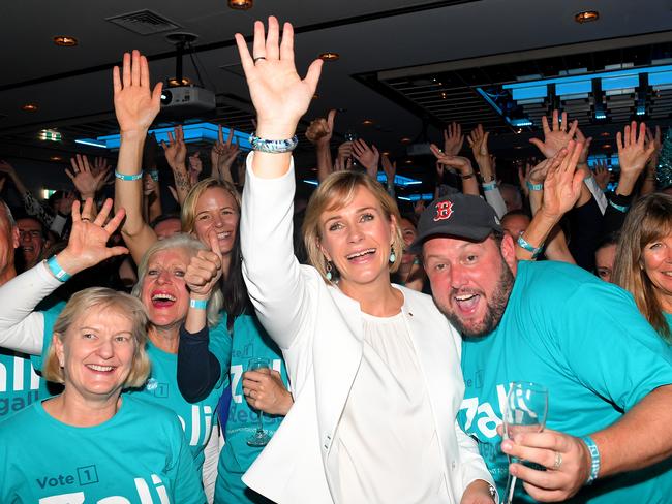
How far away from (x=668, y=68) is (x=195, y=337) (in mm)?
7238

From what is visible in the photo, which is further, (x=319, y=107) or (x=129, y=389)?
(x=319, y=107)

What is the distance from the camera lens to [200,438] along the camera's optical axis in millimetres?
2260

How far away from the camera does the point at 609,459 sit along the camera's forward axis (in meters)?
1.32

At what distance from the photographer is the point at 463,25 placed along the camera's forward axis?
242 inches

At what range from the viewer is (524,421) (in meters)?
1.30

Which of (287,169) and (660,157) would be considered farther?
(660,157)

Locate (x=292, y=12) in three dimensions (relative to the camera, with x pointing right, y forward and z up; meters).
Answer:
(-0.41, 5.79, 2.23)

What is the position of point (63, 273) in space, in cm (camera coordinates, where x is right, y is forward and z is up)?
(-94, 213, -7)

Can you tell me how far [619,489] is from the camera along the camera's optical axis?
1812 mm

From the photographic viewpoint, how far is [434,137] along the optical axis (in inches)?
451

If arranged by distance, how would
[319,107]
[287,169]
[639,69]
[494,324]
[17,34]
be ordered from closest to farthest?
[287,169] → [494,324] → [17,34] → [639,69] → [319,107]

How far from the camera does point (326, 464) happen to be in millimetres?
1683

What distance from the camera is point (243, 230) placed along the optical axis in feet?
5.26

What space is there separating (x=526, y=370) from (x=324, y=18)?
4.93 m

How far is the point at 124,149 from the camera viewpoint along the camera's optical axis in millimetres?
2680

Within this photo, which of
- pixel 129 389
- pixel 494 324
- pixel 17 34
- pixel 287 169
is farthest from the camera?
pixel 17 34

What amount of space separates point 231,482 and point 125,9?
4.76 m

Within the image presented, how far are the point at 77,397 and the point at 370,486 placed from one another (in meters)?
0.97

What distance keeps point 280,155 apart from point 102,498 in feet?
3.91

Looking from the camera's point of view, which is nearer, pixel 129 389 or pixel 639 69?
pixel 129 389

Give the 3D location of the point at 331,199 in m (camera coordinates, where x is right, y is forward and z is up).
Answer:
(-0.01, 1.99, 0.17)

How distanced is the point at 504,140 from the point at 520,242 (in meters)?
9.54
